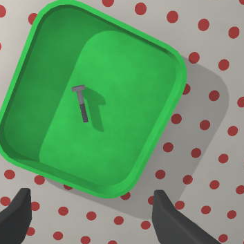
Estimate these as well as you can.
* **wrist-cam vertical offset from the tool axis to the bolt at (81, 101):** Up: 0.6 centimeters.
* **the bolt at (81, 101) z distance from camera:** 40.5 centimeters.
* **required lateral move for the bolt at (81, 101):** Left.
